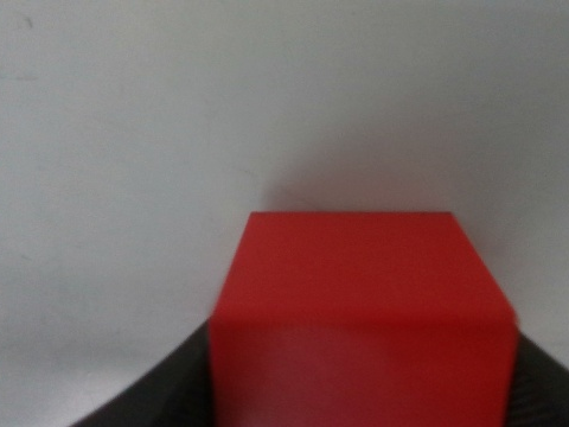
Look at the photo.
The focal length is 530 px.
Q1. Fingertips to the red cube at (359, 301), what's the distance?
A1. 3 cm

